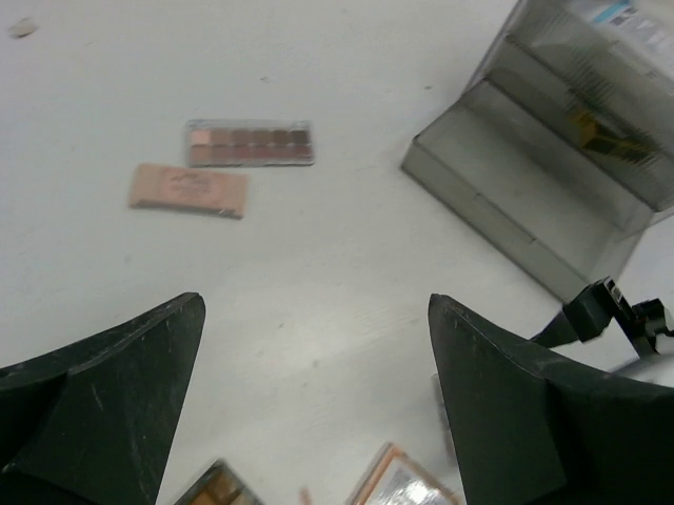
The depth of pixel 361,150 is 46.2 cm.
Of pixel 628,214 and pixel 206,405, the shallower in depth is pixel 206,405.
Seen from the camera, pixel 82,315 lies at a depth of 34.2 cm.
